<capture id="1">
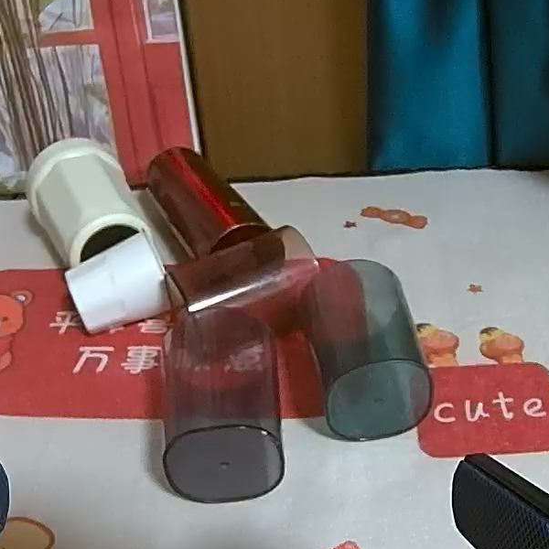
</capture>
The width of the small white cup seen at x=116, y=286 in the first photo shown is seven centimetres.
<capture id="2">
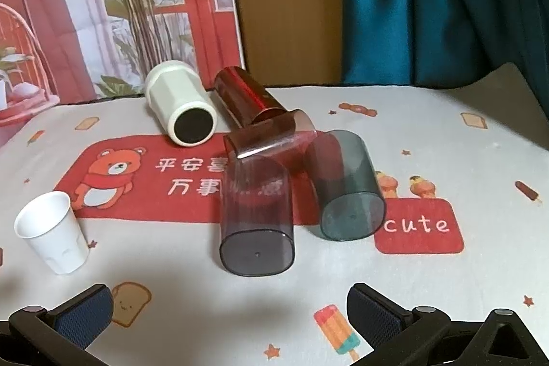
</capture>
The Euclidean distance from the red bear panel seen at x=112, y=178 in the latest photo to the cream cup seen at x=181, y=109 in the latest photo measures thirteen centimetres.
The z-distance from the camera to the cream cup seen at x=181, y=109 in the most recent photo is forty-four centimetres.
